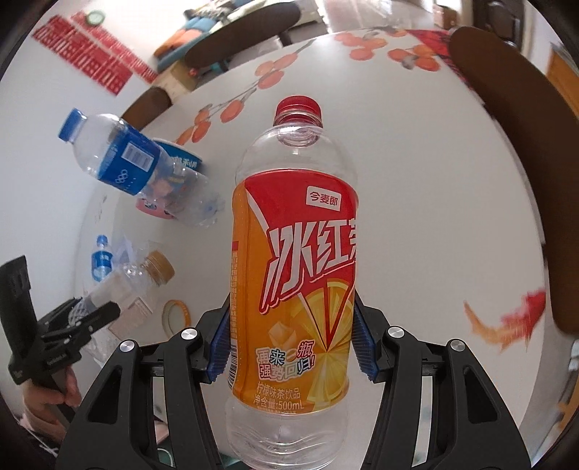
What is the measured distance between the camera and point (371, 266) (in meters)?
0.196

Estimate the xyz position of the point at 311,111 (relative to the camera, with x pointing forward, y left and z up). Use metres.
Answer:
(0.114, -0.011, 0.072)

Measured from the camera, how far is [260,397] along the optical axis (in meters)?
0.077

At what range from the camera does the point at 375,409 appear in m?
0.150

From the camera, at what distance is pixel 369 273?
0.195 meters

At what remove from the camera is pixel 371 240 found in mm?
203

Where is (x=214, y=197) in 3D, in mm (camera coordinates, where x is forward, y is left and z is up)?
(280, 103, 51)

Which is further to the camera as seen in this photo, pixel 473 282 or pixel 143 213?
pixel 143 213

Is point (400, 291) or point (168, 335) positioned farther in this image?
point (168, 335)

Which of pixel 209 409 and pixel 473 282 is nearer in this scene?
pixel 473 282

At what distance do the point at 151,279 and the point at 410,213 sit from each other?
28.1 cm

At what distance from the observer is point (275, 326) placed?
7.9cm

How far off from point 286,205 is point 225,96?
45.7 cm

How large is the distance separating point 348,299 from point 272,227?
0.137 ft

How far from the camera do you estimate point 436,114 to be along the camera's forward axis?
0.208 metres

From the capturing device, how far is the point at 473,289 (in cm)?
14.9

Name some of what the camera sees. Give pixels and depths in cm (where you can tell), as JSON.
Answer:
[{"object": "tape ring", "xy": [176, 315]}, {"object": "empty orange-labelled tea bottle", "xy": [293, 275], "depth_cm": 8.0}]

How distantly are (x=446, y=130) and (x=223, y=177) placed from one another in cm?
31.2
